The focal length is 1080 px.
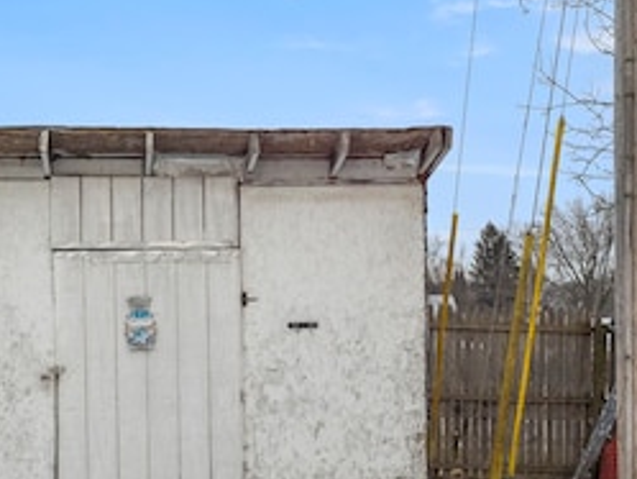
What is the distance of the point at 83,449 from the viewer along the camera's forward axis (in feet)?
24.5

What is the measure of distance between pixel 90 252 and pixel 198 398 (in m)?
1.30

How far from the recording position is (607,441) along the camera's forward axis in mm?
11137

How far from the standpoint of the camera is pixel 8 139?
23.9 feet

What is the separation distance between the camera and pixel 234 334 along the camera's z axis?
25.5ft

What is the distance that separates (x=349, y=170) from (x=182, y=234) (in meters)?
1.28

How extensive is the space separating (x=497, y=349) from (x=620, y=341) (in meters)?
5.97

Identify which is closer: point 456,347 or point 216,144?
point 216,144

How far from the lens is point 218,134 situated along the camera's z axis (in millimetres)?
7583

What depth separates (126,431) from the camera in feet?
24.7

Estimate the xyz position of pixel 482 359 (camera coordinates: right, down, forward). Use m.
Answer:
(1.71, 1.29, 11.97)

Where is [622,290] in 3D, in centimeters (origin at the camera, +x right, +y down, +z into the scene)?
(156, 28, 603)

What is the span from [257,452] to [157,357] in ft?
3.23

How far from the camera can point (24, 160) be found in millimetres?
7573

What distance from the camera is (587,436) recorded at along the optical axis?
12.0m

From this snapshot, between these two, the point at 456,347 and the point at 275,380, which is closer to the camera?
the point at 275,380

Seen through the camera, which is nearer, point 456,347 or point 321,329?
point 321,329

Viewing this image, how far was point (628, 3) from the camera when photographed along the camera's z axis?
6.18 metres

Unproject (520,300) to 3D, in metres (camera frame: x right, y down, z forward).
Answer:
(1.51, 0.48, 8.70)

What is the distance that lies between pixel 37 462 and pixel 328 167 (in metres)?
2.98

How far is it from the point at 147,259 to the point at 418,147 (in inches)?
80.9
